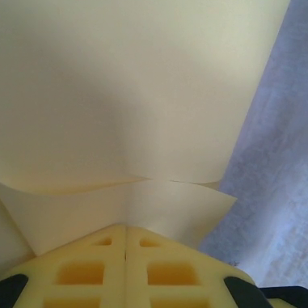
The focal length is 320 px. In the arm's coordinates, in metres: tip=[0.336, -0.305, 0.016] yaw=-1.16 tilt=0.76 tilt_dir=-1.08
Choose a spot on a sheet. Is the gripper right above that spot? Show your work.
Sheet: pixel (136, 60)
Going straight down, the gripper lands at: (121, 239)
Gap right in the picture ≈ 0.004 m
Gap up in the picture ≈ 0.053 m
Picture right, in the arm's axes = (cos(yaw), sin(yaw)) = (cos(-1.16), sin(-1.16)) = (0.399, -0.917)
Picture up, in the arm's axes = (-sin(yaw), cos(yaw)) = (0.917, 0.399)
Move = gap right × picture right + gap up × picture up = 0.004 × (0.399, -0.917) + 0.053 × (0.917, 0.399) = (0.050, 0.017) m
Goal = tip + move = (0.336, -0.305) + (0.050, 0.017) = (0.386, -0.288) m
Distance to move = √(0.050² + 0.017²) = 0.053 m
Lined up (within 0.02 m)? 0.053 ≥ 0.02, so no
